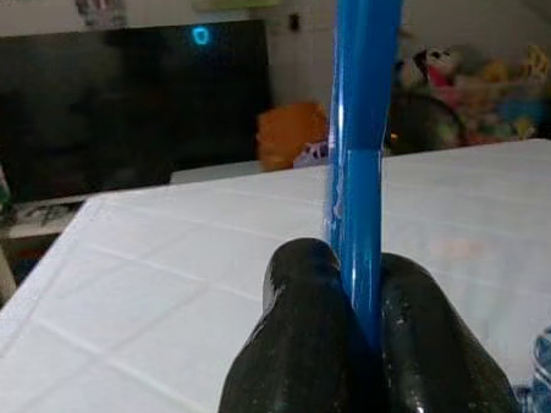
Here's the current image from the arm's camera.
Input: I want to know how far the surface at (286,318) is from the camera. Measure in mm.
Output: 68 millimeters
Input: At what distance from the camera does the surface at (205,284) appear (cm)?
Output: 43.6 centimeters
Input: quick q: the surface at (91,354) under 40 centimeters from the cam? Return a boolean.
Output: true
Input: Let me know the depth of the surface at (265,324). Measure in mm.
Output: 70 millimeters
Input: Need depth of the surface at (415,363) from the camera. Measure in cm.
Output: 6.0 centimeters
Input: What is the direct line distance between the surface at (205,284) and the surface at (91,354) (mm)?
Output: 118 millimeters
